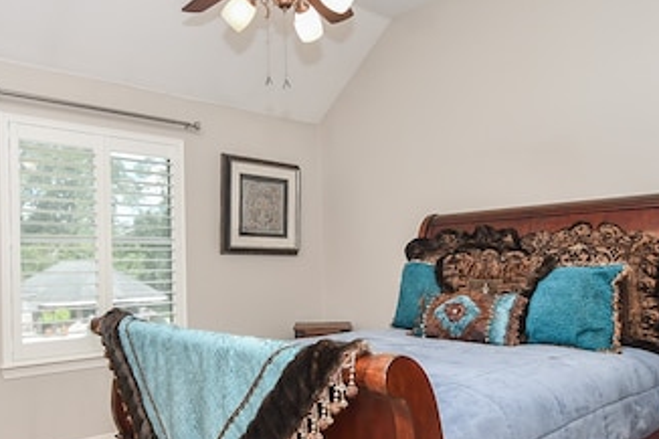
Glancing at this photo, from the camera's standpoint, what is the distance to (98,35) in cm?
376

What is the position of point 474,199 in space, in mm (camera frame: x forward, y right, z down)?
(4107, 1014, -135)

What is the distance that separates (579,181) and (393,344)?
1.64m

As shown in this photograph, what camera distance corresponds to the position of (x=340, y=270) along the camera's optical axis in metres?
5.05

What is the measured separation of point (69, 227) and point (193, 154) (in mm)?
1076

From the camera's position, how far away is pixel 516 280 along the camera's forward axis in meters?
3.10

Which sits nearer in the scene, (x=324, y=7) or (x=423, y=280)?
(x=324, y=7)

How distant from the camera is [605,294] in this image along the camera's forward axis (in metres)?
2.68

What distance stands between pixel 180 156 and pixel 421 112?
1.84 meters

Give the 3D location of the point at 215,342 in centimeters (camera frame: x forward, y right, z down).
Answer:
(180, -36, 39)

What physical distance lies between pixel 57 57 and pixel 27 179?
2.59 feet

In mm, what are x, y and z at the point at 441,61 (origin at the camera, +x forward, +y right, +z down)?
(4356, 824, -1150)

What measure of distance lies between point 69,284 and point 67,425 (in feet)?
2.98

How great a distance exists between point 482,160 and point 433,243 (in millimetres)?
765

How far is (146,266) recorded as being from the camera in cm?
411

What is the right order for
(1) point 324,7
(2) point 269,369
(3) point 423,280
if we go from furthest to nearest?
1. (3) point 423,280
2. (1) point 324,7
3. (2) point 269,369

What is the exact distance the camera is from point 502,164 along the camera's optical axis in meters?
3.96

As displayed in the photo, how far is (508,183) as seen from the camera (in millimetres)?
3917

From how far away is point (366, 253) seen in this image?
4.84 m

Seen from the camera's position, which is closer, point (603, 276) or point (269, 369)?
point (269, 369)

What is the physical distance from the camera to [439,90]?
4.36 meters

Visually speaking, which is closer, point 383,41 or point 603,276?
point 603,276

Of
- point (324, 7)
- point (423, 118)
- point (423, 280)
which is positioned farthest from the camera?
point (423, 118)
